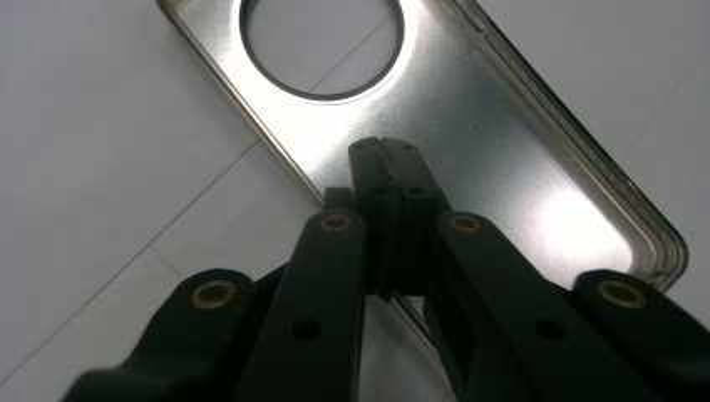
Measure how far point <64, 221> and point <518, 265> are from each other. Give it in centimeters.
about 11.8 centimeters
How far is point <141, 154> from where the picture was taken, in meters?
about 0.108 meters
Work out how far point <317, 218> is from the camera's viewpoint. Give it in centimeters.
about 8.2 centimeters
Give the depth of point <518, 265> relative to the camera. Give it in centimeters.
about 6.6 centimeters
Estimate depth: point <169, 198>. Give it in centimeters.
about 10.6 centimeters
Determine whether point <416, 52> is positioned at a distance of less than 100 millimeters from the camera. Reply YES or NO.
NO
